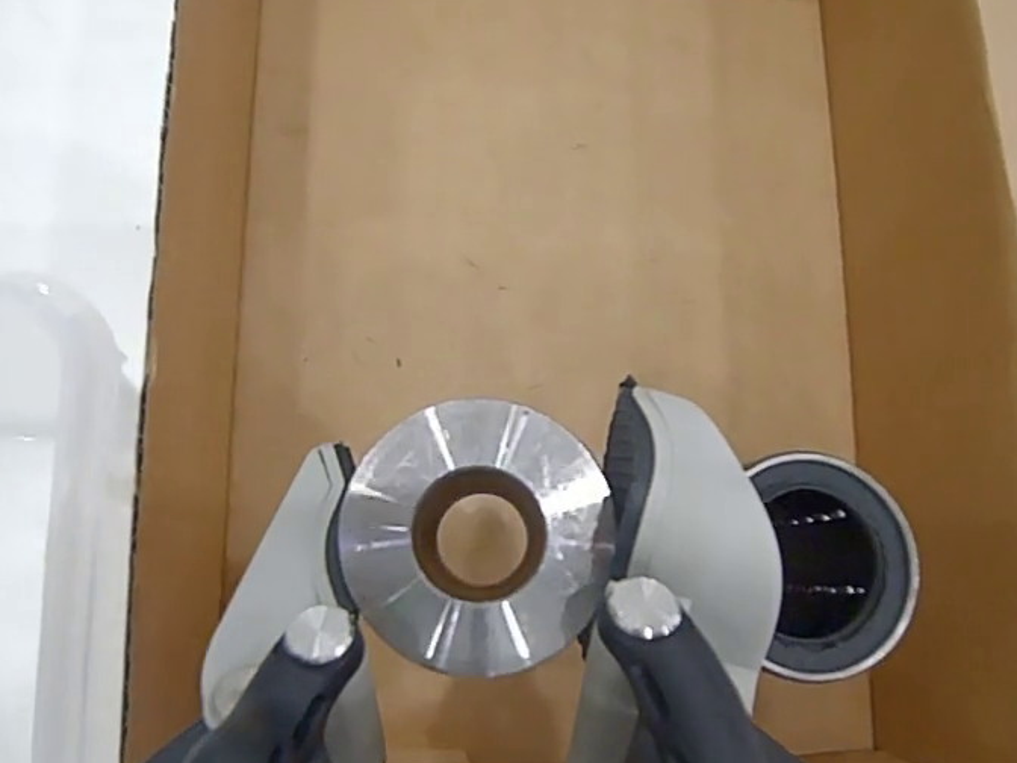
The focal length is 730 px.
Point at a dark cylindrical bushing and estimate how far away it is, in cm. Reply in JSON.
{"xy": [828, 585], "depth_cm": 16.5}
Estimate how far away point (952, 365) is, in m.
0.200
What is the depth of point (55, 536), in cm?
12.3
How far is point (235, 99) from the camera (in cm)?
21.4
